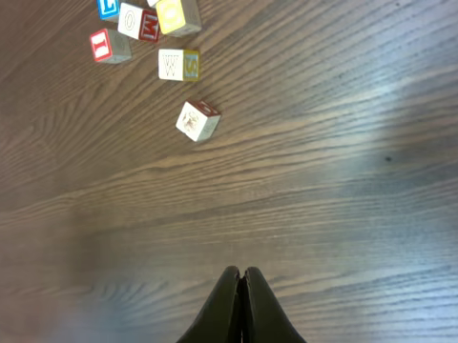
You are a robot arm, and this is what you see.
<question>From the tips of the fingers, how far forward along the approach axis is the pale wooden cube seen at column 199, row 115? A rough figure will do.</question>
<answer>around 9 inches</answer>
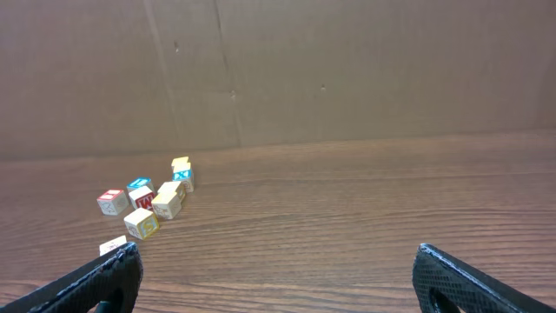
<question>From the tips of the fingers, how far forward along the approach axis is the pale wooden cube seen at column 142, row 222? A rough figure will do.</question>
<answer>around 10 inches</answer>
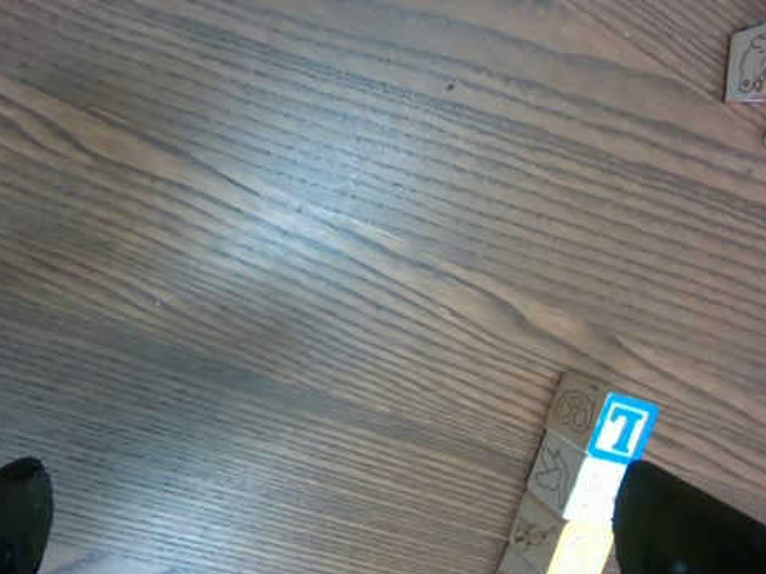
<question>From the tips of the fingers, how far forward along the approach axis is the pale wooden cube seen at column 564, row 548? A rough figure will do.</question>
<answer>around 4 inches</answer>
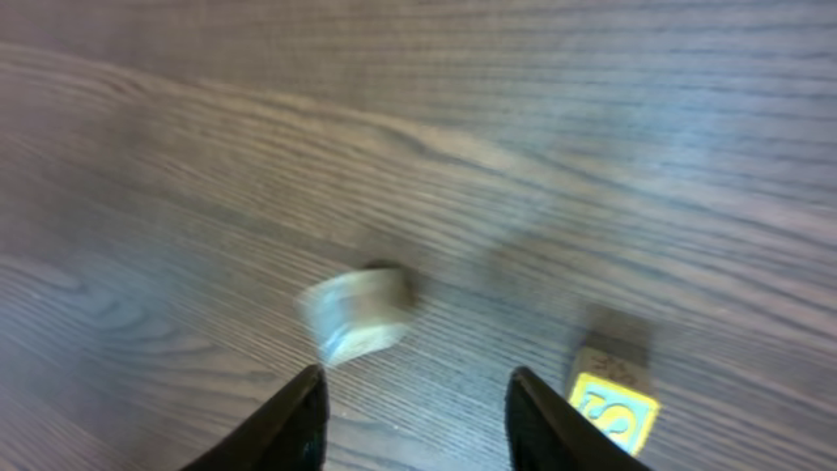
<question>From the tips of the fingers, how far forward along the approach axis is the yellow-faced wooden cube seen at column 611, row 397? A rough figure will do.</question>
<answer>around 2 inches</answer>
